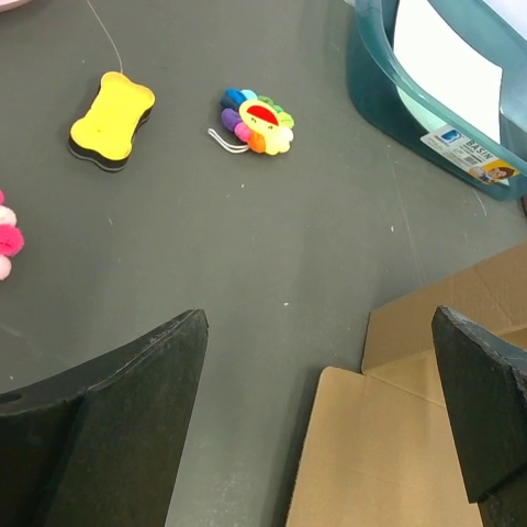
Input: Suppose the flower toy at (251, 115) were carried across to the other side of the gripper. Would the gripper then be to the right of it, as the camera sees it?
Output: no
Input: To bring the flower toy at (251, 115) and the gripper together by moving only the gripper, which way should it go in the camera view: left or right?
Output: left
